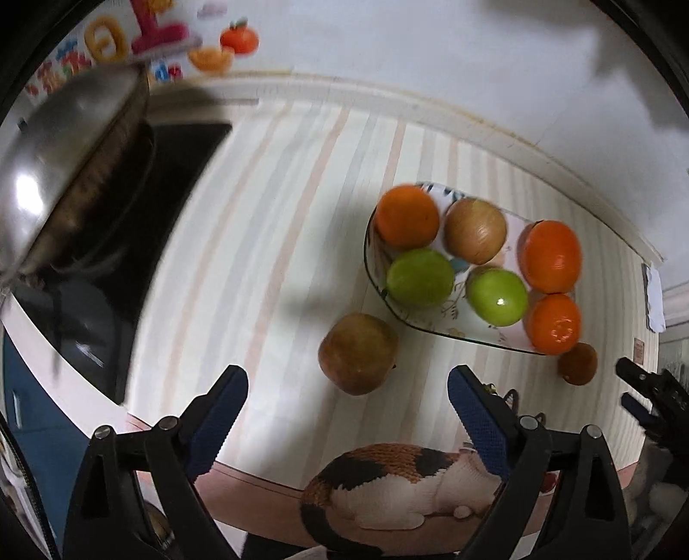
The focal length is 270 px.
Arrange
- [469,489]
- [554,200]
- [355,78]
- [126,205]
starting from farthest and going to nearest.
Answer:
[554,200], [355,78], [469,489], [126,205]

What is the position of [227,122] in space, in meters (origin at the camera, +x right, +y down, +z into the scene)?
(-0.186, -0.263, 0.320)

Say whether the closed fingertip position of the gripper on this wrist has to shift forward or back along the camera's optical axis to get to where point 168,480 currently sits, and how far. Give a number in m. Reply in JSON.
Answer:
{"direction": "back", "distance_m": 0.091}

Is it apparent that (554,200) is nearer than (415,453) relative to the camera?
No

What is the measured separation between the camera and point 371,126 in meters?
0.319

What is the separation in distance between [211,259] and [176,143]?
9.20 inches

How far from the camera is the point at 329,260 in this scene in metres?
0.276

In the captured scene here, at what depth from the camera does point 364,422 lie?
9.51 inches

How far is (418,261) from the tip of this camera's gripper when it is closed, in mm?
129

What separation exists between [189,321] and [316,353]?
15.0cm

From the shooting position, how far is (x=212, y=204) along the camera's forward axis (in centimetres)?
29.0

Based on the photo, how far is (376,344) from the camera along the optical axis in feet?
0.666

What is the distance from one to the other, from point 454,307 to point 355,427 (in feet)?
0.519

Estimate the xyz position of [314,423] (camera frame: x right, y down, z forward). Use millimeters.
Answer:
(-32, 132, 241)

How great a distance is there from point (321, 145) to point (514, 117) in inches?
10.77

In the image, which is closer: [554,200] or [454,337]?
[454,337]

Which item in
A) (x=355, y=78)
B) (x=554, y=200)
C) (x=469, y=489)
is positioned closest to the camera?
(x=469, y=489)

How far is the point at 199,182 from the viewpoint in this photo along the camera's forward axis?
29.8cm

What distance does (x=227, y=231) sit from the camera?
0.283 metres

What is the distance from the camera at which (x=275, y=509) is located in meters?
0.214

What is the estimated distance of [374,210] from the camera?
278 millimetres

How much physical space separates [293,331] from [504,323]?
21.2 centimetres

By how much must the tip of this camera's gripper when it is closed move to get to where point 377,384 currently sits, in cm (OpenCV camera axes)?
(2.5, 4.1, 7.6)

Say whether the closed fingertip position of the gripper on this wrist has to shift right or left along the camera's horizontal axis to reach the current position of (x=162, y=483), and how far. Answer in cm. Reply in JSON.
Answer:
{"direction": "left", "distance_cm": 4.2}

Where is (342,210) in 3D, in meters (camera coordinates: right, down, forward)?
(-0.005, -0.092, 0.290)

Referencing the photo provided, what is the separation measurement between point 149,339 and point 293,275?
201 millimetres

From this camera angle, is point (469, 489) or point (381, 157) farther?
point (381, 157)
